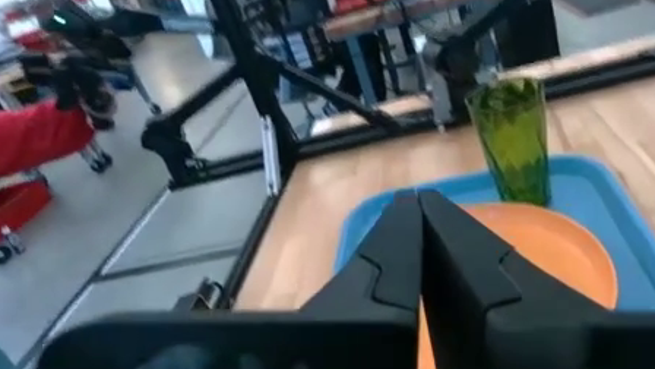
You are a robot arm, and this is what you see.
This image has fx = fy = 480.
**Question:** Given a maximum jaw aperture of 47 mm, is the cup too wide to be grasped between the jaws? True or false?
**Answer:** True.

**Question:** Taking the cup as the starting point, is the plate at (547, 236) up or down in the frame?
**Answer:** Down.

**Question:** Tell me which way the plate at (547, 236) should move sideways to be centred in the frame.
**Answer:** Left.

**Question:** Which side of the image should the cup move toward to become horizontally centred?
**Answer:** Left.

